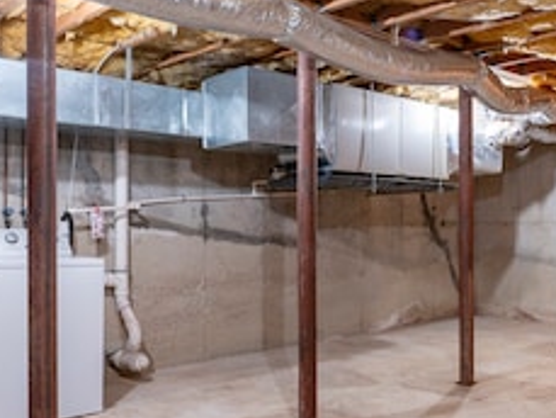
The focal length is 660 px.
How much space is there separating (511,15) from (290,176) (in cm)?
221

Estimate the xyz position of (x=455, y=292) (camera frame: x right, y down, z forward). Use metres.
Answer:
(2.03, 0.95, 7.26)

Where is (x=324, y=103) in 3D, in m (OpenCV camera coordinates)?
(0.36, -0.75, 4.73)

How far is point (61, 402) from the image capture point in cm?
378

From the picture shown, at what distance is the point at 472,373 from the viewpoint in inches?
166

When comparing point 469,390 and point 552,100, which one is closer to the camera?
point 469,390

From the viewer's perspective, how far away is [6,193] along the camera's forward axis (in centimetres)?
448

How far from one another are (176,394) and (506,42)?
305cm

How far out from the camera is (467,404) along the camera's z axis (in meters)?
3.73

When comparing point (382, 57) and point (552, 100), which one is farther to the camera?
point (552, 100)

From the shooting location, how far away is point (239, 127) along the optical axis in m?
4.42

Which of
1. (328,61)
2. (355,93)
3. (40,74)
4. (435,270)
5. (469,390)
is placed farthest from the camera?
(435,270)

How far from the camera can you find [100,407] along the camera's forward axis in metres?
3.89

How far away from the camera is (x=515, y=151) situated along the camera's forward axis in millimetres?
7003

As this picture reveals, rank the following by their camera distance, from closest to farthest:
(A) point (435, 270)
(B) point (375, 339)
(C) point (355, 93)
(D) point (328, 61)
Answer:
(D) point (328, 61) < (C) point (355, 93) < (B) point (375, 339) < (A) point (435, 270)

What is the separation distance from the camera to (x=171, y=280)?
5.12 m

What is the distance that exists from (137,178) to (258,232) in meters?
1.12

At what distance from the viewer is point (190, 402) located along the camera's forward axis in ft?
13.3

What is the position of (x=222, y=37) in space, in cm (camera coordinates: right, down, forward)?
(-30, -102, 408)

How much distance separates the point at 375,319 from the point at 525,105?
2668 mm

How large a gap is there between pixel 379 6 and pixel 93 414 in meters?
2.75

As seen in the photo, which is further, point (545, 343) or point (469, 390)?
point (545, 343)

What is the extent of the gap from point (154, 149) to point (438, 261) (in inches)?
137
